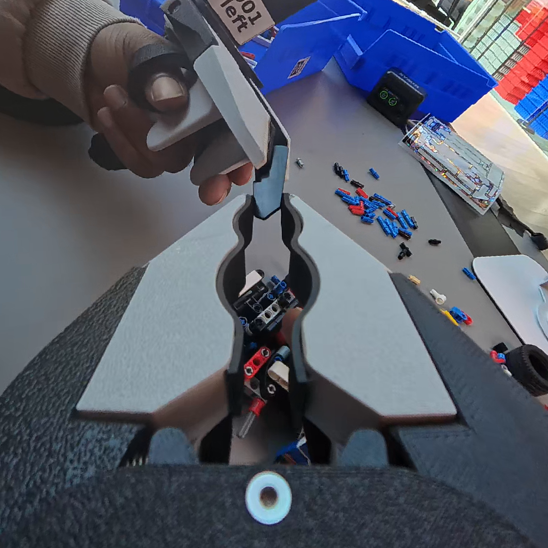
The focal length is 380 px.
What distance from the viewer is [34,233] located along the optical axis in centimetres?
23.3

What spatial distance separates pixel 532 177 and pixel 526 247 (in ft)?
10.754

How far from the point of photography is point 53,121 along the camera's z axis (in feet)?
0.929

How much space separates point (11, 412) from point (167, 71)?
171 millimetres

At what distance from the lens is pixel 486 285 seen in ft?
1.427

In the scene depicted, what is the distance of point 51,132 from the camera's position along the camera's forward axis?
0.279m

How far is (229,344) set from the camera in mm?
77

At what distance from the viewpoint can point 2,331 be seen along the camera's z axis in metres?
0.199

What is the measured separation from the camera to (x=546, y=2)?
385.4 centimetres

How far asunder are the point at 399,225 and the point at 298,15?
39.2 cm

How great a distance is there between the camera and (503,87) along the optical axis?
15.006ft

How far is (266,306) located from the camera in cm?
27.3

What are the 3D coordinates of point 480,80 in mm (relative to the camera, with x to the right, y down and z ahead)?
(368, -351, 642)

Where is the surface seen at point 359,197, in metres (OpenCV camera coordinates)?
(0.095, -0.091, 0.417)

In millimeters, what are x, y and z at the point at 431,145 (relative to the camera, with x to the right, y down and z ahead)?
(239, -200, 557)
